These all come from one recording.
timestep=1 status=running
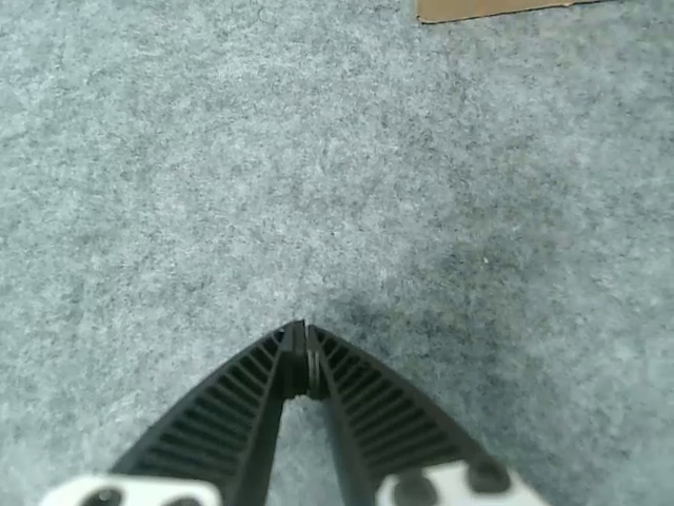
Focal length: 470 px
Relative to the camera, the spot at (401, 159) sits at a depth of 189 millimetres.
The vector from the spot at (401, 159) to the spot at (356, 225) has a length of 33 millimetres.
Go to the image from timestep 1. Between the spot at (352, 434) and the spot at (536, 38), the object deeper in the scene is the spot at (536, 38).
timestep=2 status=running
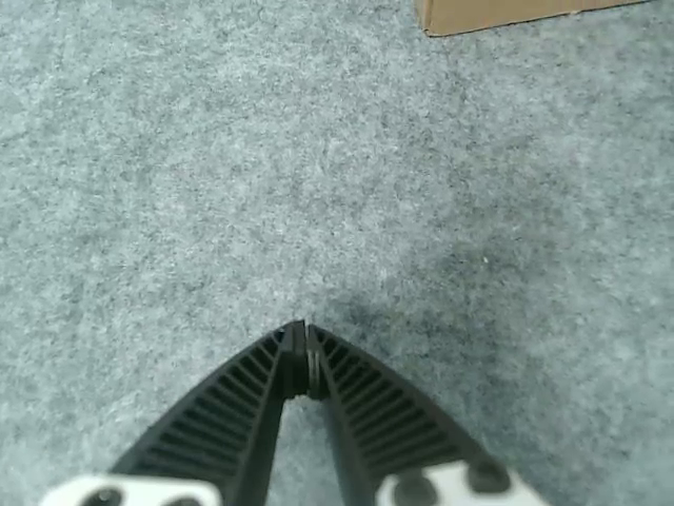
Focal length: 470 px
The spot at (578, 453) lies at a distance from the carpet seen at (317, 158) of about 138 millimetres.
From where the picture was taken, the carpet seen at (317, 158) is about 191 millimetres away.
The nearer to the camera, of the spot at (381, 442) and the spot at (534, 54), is the spot at (381, 442).
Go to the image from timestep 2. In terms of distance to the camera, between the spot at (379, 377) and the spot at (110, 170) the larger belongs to the spot at (110, 170).
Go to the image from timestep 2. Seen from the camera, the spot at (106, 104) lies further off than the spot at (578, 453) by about 52 millimetres.
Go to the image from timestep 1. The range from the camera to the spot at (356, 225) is 180 millimetres.
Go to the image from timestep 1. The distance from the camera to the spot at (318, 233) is 180 millimetres.
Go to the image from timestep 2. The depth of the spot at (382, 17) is 216 millimetres.
